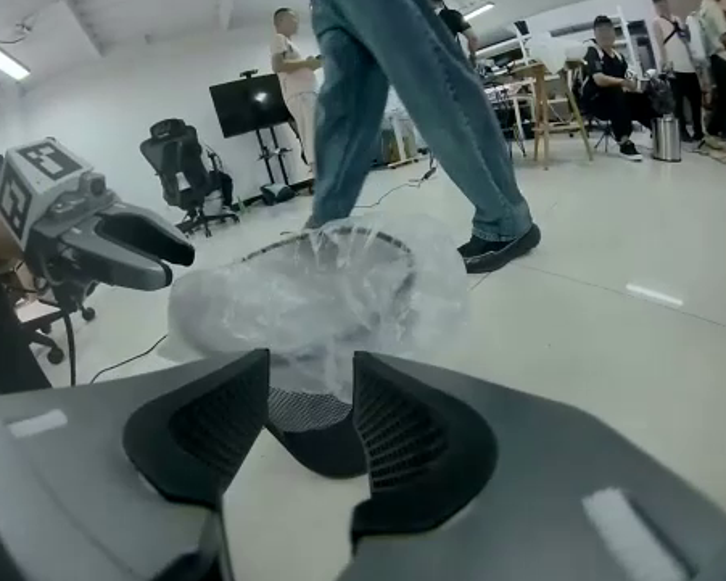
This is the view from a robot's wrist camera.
### 4 ft: is point (184, 221) farther than that from the camera? Answer yes or no.
Yes

### 8.7 ft: is point (512, 129) farther than that from the camera? Answer yes or no.
Yes

### 21 ft: is point (495, 47) farther than that from the camera? Answer yes or no.
No

### 5 ft: is point (284, 115) farther than that from the camera? Answer yes or no.
Yes

### 2 ft: is point (319, 221) farther than that from the camera? Answer yes or no.
Yes

### 2 ft: is point (536, 203) farther than that from the camera? Answer yes or no.
Yes

